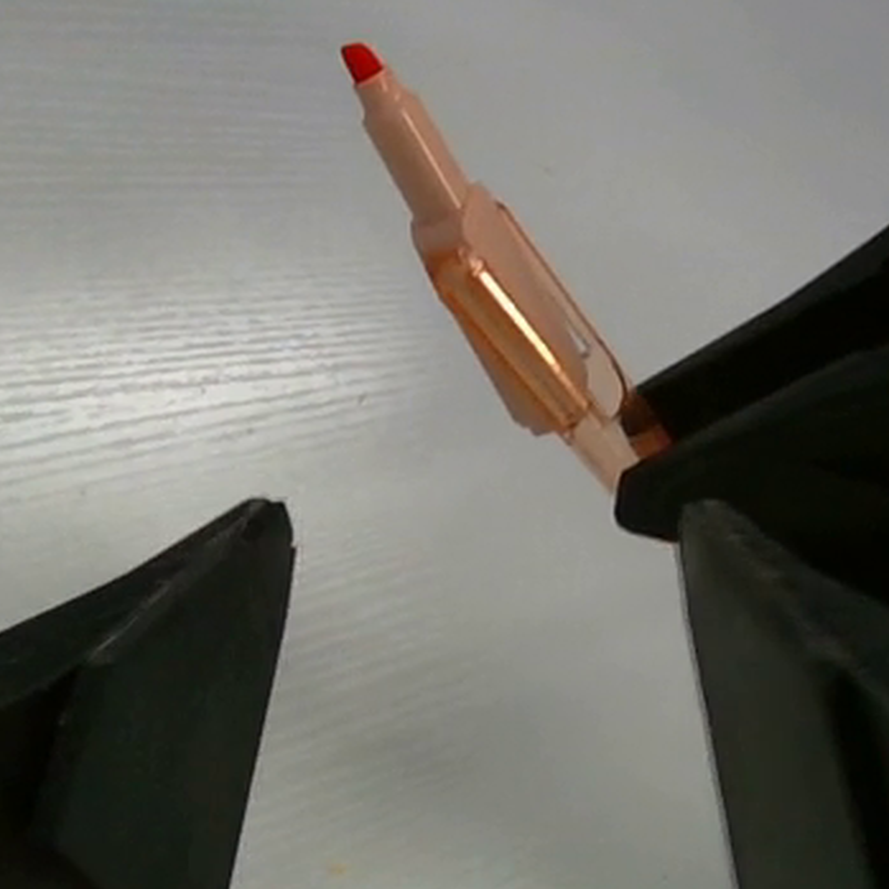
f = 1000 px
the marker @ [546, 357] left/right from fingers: 0.01 meters to the right
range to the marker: 0.18 meters
